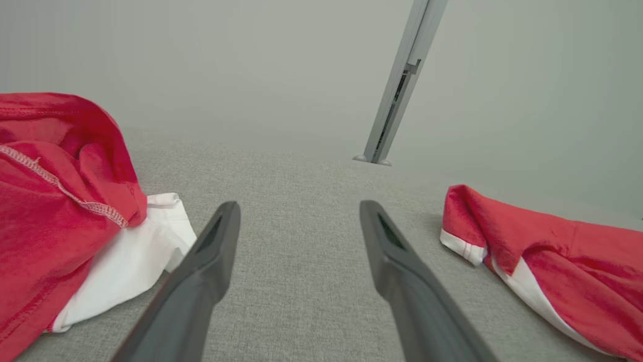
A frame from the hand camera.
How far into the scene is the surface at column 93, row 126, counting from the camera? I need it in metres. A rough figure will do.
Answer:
approximately 0.25 metres
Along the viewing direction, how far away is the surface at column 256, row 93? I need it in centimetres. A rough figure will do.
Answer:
approximately 74 centimetres
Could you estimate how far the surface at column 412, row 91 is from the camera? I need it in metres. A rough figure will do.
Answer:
approximately 0.76 metres
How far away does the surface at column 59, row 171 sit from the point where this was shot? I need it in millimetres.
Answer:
approximately 195 millimetres
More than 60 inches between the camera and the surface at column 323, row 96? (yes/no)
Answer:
no
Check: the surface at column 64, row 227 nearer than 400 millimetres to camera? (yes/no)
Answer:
yes
